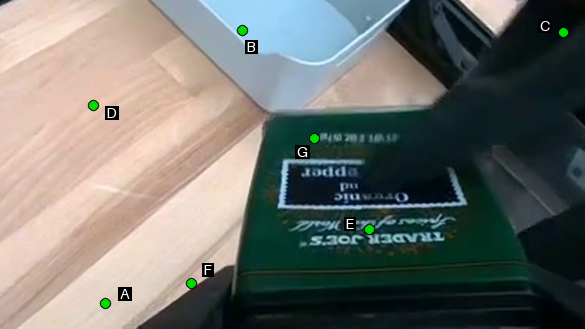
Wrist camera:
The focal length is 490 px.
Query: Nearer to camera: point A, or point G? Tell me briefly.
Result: It's point G.
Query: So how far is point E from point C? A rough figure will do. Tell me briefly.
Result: Straight line: 3 inches.
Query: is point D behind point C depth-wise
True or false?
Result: True
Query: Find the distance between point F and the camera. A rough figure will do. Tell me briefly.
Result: The camera is 12 inches from point F.
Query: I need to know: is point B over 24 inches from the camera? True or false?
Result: False
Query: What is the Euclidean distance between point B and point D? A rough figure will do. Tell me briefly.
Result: That's roughly 5 inches.
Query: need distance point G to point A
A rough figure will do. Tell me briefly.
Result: Just about 9 inches.
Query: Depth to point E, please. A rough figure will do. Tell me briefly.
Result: The depth is 4 inches.
